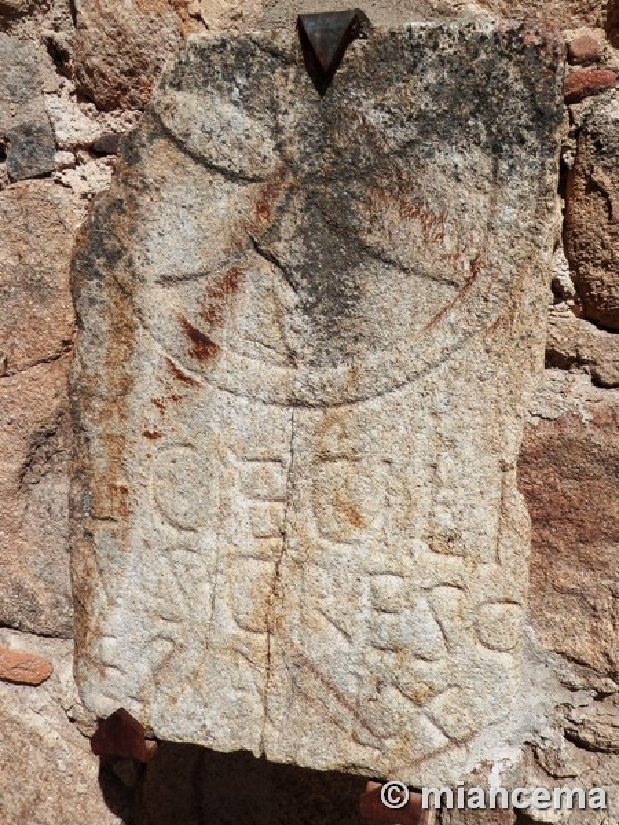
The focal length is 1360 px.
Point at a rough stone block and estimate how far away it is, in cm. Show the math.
Position in the image: (319, 396)
Edge pixels: (275, 759), (358, 44)
Apparent span = sqrt((358 - 275)**2 + (759 - 44)**2) = 720 px
Physical span ~ 62.0 cm
Depth = focal length * physical span / apparent span = 1360 * 62.0 / 720 = 117.1 cm
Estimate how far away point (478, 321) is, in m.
1.116
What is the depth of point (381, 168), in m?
1.110
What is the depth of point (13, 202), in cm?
124.4
